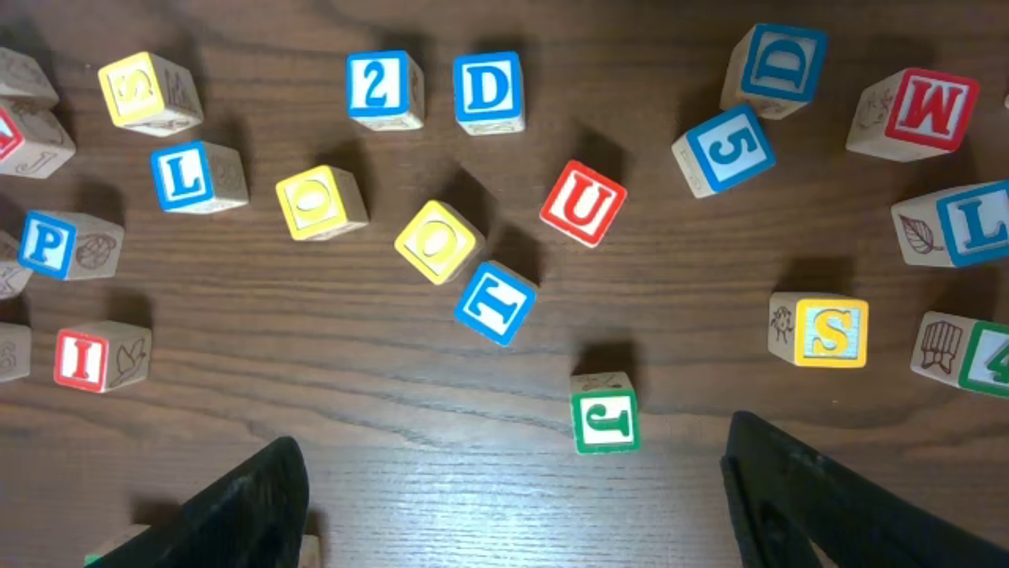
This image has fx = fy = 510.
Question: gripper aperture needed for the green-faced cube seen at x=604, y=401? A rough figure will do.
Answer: To fit around the green-faced cube seen at x=604, y=401, the fingers should spread 0.03 meters.

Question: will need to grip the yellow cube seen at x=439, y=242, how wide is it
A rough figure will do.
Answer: Measured across, the yellow cube seen at x=439, y=242 comes to 0.03 meters.

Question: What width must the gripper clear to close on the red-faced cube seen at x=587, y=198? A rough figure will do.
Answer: The real width of the red-faced cube seen at x=587, y=198 is roughly 0.03 meters.

